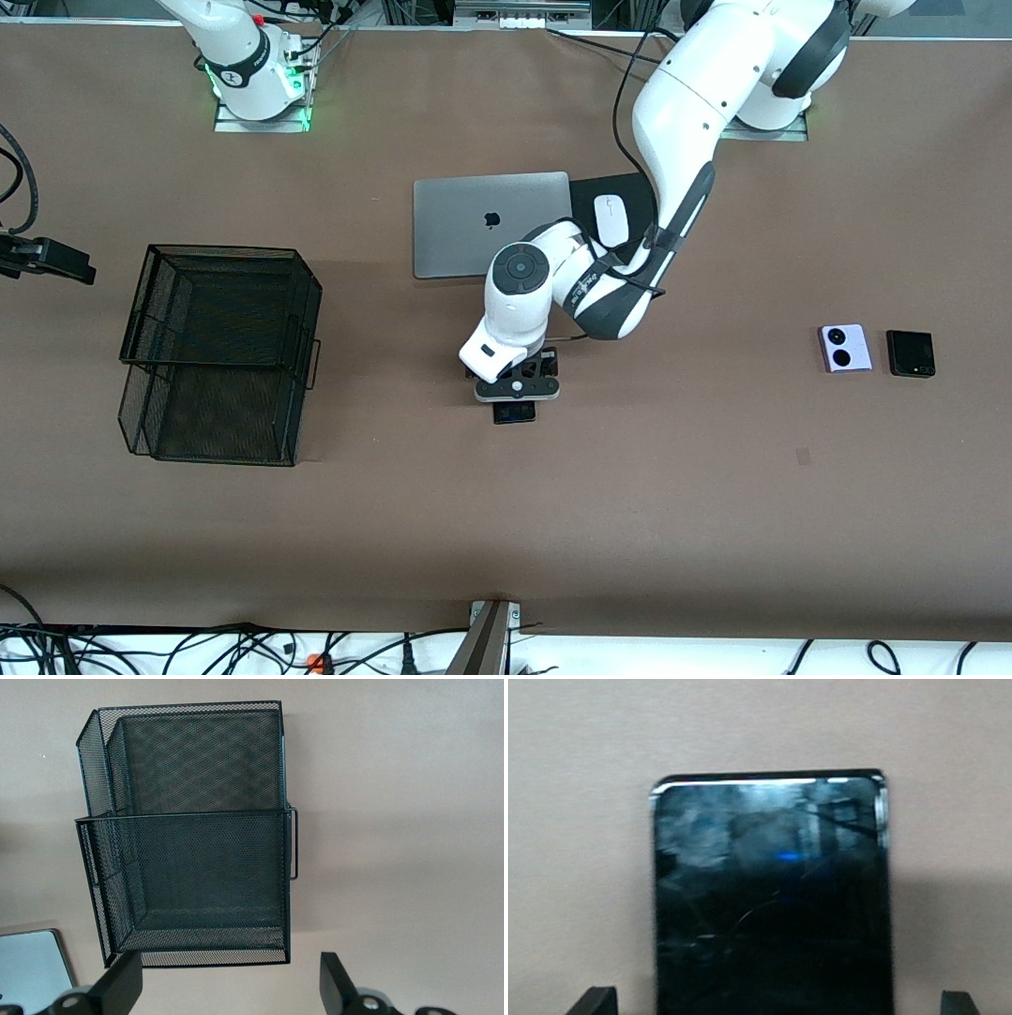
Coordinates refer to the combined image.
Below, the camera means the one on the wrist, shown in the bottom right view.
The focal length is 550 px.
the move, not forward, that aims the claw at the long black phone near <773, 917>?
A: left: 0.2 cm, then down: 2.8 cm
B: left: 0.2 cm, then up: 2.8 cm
B: left: 0.2 cm, then up: 2.8 cm
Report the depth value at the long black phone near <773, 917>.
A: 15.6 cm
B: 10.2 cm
A: 15.6 cm
